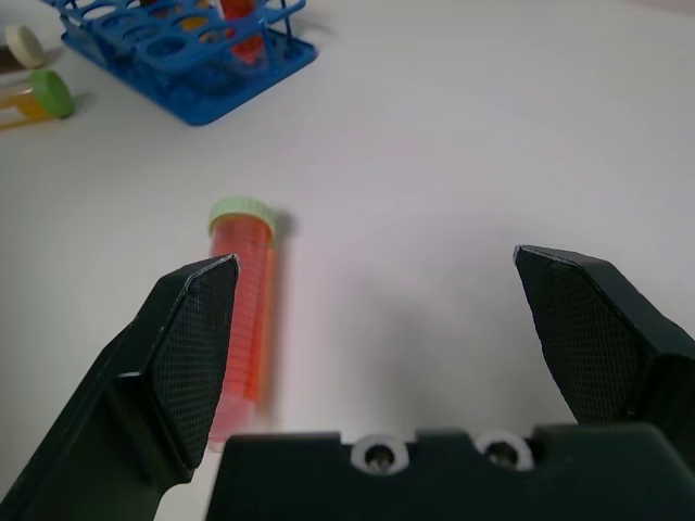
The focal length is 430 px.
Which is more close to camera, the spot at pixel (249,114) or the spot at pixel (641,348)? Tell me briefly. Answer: The closer one is the spot at pixel (641,348).
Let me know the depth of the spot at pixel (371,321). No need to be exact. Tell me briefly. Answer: It's 19 cm away.
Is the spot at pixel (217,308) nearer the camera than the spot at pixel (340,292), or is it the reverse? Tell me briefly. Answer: Closer: the spot at pixel (217,308)
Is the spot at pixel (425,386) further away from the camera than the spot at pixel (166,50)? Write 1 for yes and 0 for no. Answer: 0
